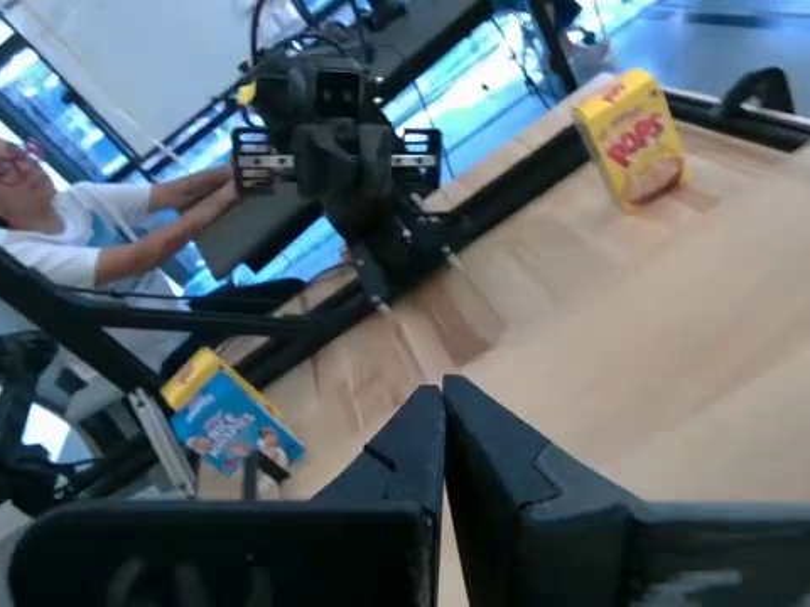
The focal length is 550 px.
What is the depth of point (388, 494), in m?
0.06
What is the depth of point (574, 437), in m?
0.26
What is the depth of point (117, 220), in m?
1.39
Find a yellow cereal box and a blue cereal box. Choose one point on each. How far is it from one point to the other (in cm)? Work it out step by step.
Yellow cereal box: at (623, 118), depth ≈ 52.0 cm
Blue cereal box: at (226, 424), depth ≈ 55.4 cm
Gap across the image ≈ 49.0 cm
Depth gap = 55.4 - 52.0 = 3.4 cm
Straight-line distance = sqrt(gap across the image^2 + depth gap^2) = sqrt(49.0^2 + 3.4^2) = 49.1 cm
